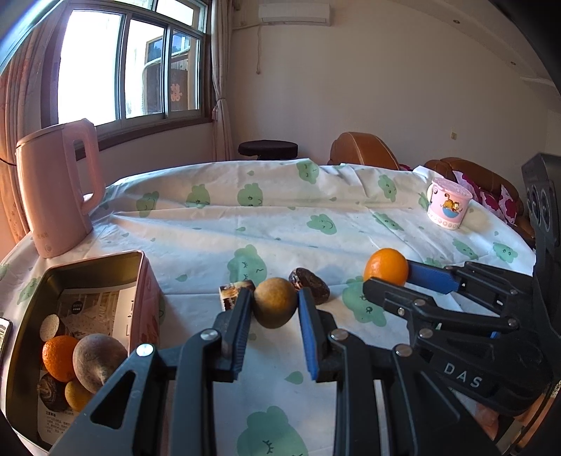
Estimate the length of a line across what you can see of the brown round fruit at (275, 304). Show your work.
Actual size ≈ 2.8 cm
Edge pixels: (275, 277), (275, 328)
Size in the image = 328 − 277 = 51 px
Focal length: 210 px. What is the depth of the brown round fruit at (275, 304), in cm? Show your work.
Distance from the camera = focal length × actual size ÷ size in the image = 210 × 2.8 ÷ 51 = 11.5 cm
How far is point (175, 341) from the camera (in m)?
0.153
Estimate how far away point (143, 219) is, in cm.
30.7
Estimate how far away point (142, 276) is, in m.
0.156
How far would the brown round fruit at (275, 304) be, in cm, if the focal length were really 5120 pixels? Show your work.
Distance from the camera = focal length × actual size ÷ size in the image = 5120 × 2.8 ÷ 51 = 281.1 cm
